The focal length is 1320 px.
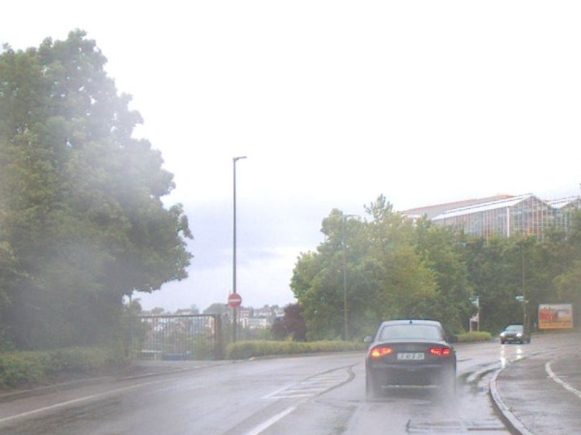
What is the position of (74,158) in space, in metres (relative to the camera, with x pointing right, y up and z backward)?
(-5.43, 1.39, -33.77)

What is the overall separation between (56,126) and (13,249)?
363 inches

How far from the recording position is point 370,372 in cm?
2430

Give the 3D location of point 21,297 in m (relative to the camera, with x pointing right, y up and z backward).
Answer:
(-5.49, -1.57, -27.22)

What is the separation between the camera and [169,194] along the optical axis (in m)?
39.3

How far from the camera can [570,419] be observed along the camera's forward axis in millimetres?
16880

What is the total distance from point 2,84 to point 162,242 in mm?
5861

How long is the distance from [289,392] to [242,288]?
30802 millimetres

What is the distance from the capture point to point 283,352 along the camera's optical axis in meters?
60.0

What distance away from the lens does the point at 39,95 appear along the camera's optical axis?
3621 cm

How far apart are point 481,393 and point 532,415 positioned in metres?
6.31

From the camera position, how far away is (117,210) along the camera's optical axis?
34.4 m

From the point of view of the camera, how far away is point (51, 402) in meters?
22.2

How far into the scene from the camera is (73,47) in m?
37.8

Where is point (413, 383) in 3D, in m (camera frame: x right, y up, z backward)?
(2.27, -2.92, -24.19)

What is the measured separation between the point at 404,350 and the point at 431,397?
3.26 feet

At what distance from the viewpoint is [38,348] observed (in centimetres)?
2821
